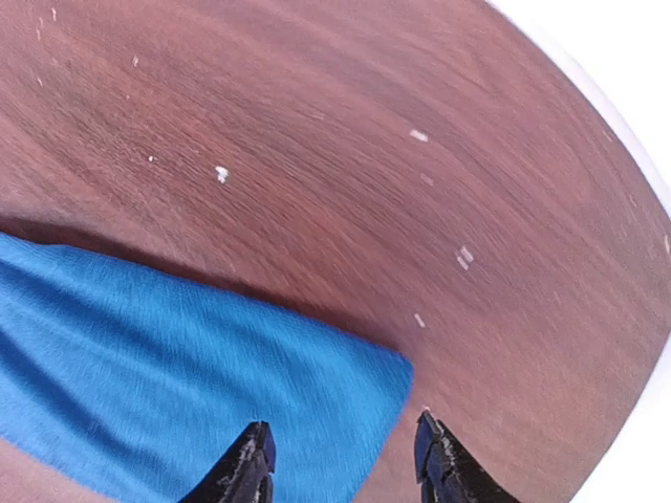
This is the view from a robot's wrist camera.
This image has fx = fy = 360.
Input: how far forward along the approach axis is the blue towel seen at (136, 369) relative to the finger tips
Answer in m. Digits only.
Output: 0.04
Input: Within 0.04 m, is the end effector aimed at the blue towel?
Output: no
